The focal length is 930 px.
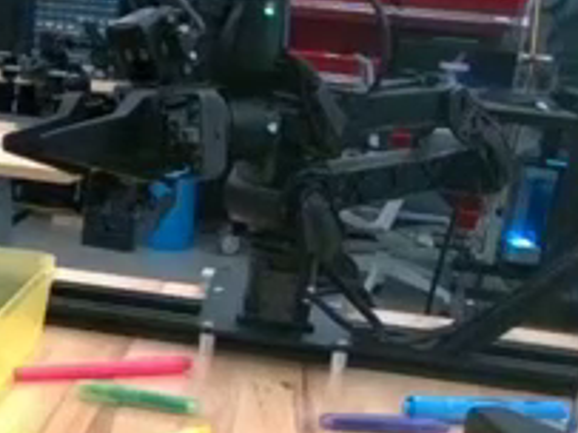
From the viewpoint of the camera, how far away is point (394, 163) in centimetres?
85.0

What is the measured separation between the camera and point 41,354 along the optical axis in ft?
2.269

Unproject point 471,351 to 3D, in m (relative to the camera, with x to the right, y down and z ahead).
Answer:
(0.144, 0.112, 0.784)

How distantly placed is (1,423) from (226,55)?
0.307 metres

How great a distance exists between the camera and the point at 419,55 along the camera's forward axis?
4.648 meters

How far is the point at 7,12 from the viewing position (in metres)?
4.926

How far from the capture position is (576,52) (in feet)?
14.865

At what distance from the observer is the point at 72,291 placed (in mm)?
814

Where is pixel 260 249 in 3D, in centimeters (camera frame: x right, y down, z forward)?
(-2.6, 2.7, 76.7)

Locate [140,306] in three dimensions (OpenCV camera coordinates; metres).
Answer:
(-0.134, 0.080, 0.818)

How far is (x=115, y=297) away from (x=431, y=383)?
28.0cm

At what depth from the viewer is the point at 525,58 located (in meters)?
4.541

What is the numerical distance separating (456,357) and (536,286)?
0.083m

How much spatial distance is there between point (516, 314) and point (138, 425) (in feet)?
1.101

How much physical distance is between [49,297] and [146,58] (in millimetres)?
262

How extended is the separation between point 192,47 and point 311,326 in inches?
10.61

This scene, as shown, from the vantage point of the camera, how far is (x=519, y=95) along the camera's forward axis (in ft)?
13.933

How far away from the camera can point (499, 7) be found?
4638mm
